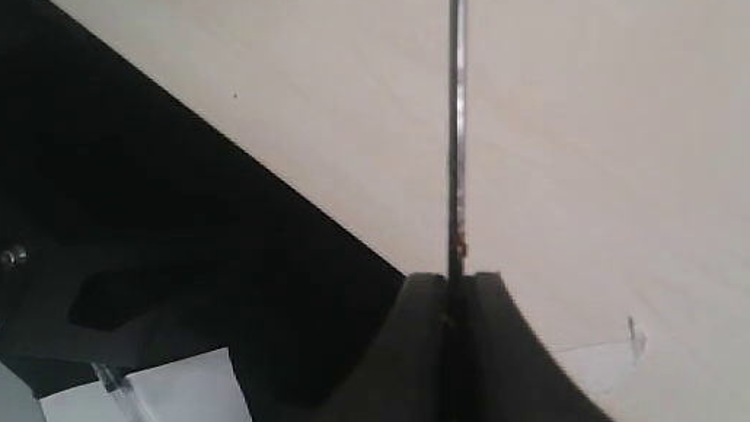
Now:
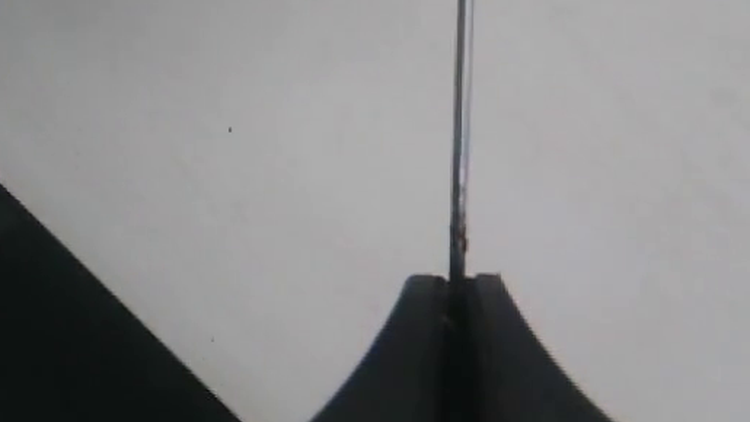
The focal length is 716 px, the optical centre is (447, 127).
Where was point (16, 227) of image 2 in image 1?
[13, 0]
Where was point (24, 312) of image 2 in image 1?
[36, 88]
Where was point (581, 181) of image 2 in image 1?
out of view
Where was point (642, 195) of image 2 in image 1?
out of view
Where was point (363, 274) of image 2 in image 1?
[383, 14]
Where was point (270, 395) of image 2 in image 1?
[297, 148]
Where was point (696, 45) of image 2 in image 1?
out of view
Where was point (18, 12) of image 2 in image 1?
out of view
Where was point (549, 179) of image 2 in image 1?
out of view
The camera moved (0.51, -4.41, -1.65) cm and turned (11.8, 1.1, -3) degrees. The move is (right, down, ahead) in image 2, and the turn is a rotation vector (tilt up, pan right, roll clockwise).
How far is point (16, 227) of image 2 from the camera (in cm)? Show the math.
Match in image 1: (13, 0)
Lens distortion: small
Without the rotation = (13, 0) rotated by (-11.8, -1.1, 3) degrees = (6, 125)
Disparity in y = 125 - 227 = -102 px
Pixels from centre = 125 - 127 = -2 px
Depth = (focal length * move down - pixels from centre * move ahead) / disparity = (716 * (-4.41) - (-2) * (-1.65)) / (-102) = (-3157.56 - 3.3) / (-102) = -3160.86 / (-102) = 31.0 cm
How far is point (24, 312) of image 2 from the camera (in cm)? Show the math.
Match in image 1: (36, 88)
Lens distortion: small
Without the rotation = (36, 88) rotated by (-11.8, -1.1, 3) degrees = (13, 214)
Disparity in y = 214 - 312 = -98 px
Pixels from centre = 214 - 127 = 87 px
Depth = (focal length * move down - pixels from centre * move ahead) / disparity = (716 * (-4.41) - 87 * (-1.65)) / (-98) = (-3157.56 - (-143.55)) / (-98) = -3014.01 / (-98) = 30.8 cm
